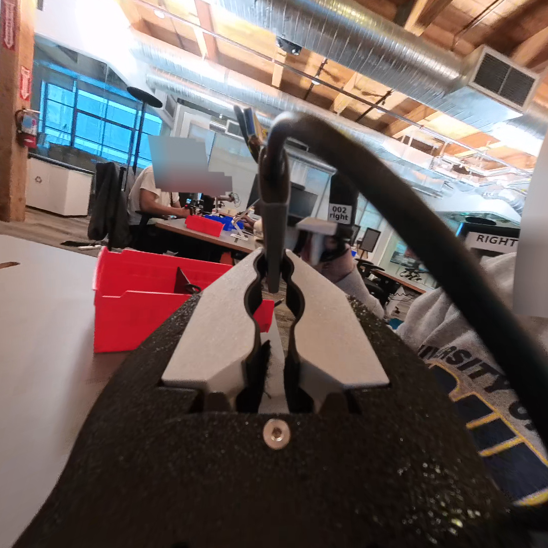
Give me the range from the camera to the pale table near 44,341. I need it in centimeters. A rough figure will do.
32 centimeters
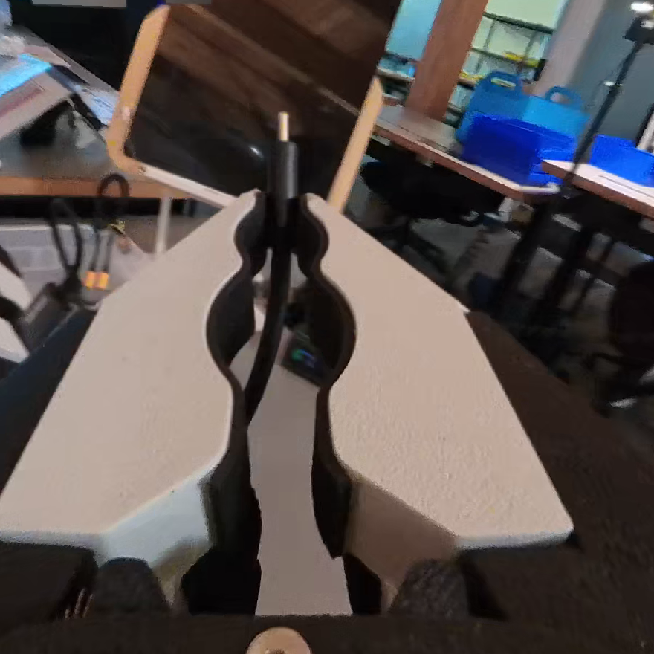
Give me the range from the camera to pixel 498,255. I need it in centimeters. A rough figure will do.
372 centimeters
